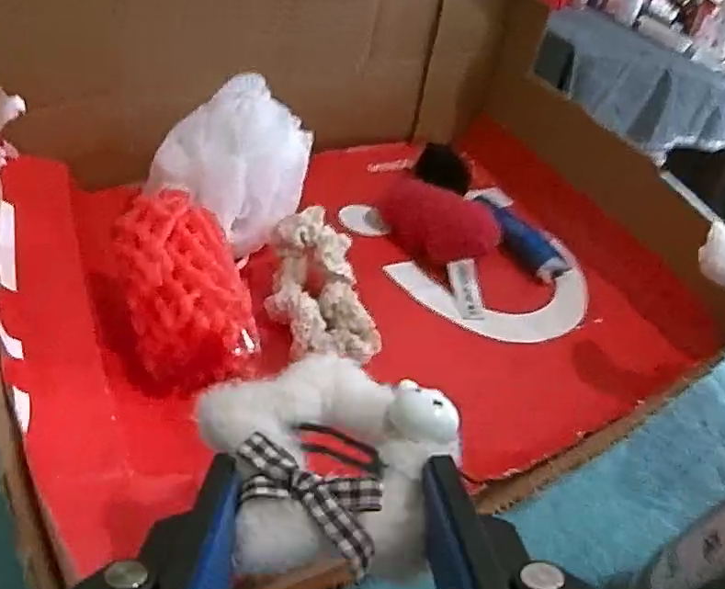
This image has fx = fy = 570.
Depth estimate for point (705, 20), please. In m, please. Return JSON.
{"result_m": 1.083}
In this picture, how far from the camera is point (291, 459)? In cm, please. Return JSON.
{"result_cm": 11.0}
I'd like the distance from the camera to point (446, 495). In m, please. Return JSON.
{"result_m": 0.101}
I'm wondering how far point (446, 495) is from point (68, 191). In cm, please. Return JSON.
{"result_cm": 25.3}
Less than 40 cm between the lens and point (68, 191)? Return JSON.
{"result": true}
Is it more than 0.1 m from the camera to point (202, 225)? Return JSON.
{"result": true}
